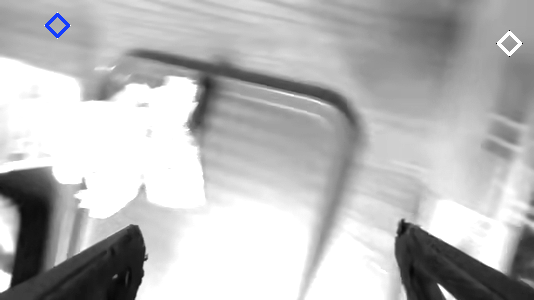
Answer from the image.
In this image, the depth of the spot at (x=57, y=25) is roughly 13.8in.
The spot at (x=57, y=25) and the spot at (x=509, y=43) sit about 19.3in from each other.
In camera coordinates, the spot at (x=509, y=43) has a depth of 8.1in.
